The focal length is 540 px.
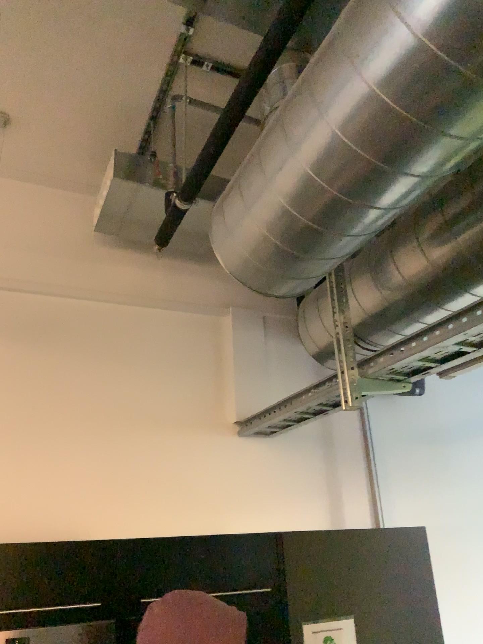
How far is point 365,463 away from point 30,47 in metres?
2.42

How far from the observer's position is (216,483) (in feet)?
8.30

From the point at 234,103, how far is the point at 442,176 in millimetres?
586

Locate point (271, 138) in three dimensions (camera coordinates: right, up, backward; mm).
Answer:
(74, 418, -1271)

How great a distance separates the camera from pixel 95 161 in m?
2.56

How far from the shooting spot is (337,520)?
270cm

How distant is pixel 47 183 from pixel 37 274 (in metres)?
0.49

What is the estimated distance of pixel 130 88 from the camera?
7.08 feet

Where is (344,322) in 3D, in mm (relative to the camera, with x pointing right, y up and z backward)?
(398, -26, -2053)

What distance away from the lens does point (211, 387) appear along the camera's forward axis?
2.72 metres

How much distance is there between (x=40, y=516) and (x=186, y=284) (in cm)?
131

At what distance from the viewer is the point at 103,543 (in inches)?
67.0

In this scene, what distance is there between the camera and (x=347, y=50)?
1.00 m

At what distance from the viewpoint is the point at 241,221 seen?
143 cm

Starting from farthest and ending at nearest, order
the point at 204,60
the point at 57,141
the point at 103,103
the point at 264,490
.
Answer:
the point at 264,490 > the point at 57,141 > the point at 103,103 > the point at 204,60

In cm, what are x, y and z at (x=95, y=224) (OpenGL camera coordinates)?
(-67, 43, -250)

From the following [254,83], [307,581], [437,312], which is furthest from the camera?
[307,581]

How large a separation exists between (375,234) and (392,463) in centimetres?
174

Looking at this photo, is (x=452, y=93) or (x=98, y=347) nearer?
(x=452, y=93)

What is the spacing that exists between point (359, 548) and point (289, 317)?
4.42ft

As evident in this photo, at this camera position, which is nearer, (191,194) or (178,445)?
(191,194)

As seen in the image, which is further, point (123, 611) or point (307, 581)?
point (307, 581)

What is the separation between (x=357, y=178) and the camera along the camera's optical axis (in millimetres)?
1129
